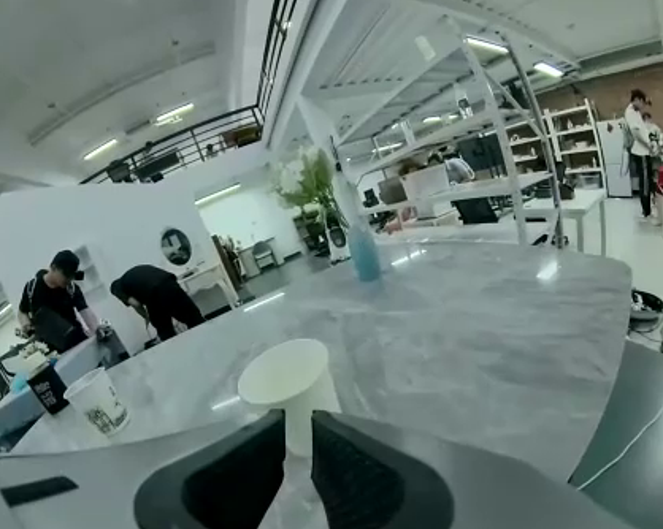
distance camera pixel <424, 168>
Use m. Round it.
Answer:
Looks like 1.9 m.
Pixel <89, 353> is it farther from camera than pixel <124, 239>?
Answer:
no
From where this photo was taken, how far away is pixel <314, 129> (m)? Round it.
Answer:
That's 2.8 m.
How far does the camera sit from pixel <181, 94> (m)? Round it.
Answer:
About 5.6 m.
